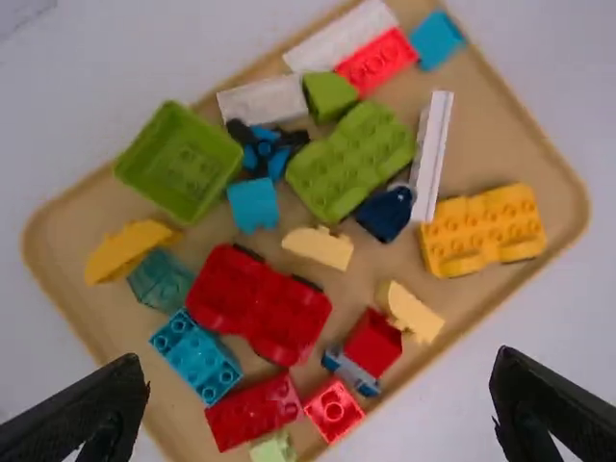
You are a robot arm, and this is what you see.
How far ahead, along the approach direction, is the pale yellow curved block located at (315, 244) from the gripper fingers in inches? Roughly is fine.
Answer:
6
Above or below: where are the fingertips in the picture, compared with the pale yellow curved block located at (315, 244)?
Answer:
below
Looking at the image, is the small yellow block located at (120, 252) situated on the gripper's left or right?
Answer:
left
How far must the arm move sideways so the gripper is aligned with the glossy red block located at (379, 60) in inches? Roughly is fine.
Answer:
right 2
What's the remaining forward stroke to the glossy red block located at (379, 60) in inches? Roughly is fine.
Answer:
10
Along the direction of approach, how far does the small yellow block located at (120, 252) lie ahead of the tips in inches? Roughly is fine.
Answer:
6
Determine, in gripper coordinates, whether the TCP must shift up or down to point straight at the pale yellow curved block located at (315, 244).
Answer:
down
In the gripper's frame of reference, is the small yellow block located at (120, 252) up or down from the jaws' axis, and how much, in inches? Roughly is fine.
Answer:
down 2
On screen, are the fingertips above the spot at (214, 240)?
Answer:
no
